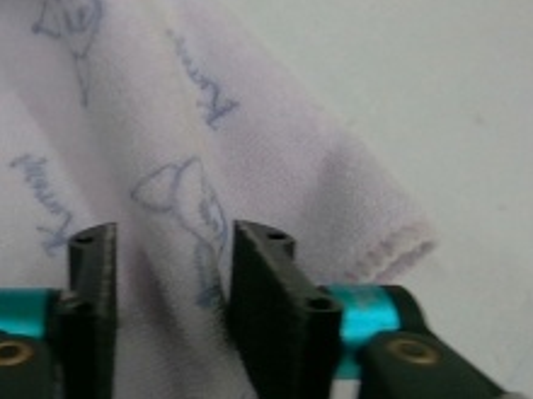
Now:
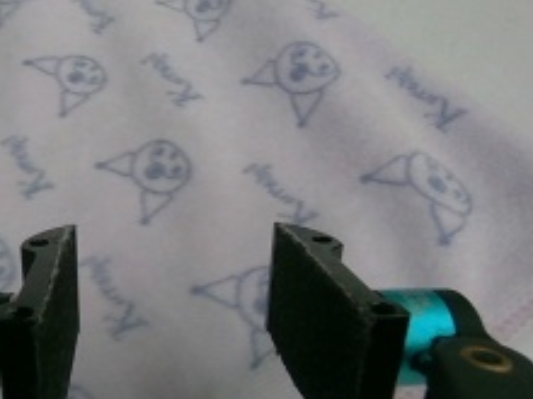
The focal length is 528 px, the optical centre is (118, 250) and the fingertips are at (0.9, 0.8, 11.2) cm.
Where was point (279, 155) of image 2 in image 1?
[58, 145]
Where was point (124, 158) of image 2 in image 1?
out of view
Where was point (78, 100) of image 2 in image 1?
out of view
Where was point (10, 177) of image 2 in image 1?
out of view
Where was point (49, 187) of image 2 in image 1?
out of view
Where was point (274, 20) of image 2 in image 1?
out of view
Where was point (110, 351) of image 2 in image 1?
out of view
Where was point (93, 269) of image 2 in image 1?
out of view
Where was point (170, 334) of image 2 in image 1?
out of view
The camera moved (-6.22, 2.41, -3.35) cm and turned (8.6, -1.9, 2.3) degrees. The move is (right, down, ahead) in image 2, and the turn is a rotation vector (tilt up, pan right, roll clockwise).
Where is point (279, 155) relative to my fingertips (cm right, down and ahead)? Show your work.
In image 1: (58, 145)
Lens distortion: small
Without the rotation = (58, 145) rotated by (-8.6, 1.9, -2.3) degrees = (74, 228)
Parallax in x = 74 - 279 = -205 px
Pixels from centre = 74 - 118 = -44 px
Depth = (focal length × move right - pixels from centre × move ahead) / parallax = (528 × (-6.22) - (-44) × (-3.35)) / (-205) = (-3284.16 - 147.4) / (-205) = -3431.56 / (-205) = 16.7 cm
Right of the camera = (x - centre x) × depth / focal length = (279 - 118) × 16.7 / 528 = 5.1 cm
Down from the camera = (y - centre y) × depth / focal length = (155 - 250) × 16.7 / 528 = -3.0 cm
From the fingertips = (right, down, depth) - fingertips = (5.1, -3.0, 16.7) - (0.9, 0.8, 11.2) = (4.2, -3.8, 5.5) cm
Between the fingers? no
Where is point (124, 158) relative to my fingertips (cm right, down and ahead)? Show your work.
In image 1: out of view, so can't triangulate
Depth ≈ 17.0 cm
Right of the camera = (x - centre x) × depth / focal length = (124 - 118) × 17.0 / 528 = 0.2 cm
Down from the camera = (y - centre y) × depth / focal length = (158 - 250) × 17.0 / 528 = -3.0 cm
From the fingertips = (right, down, depth) - fingertips = (0.2, -3.0, 17.0) - (0.9, 0.8, 11.2) = (-0.7, -3.8, 5.8) cm
Between the fingers? no
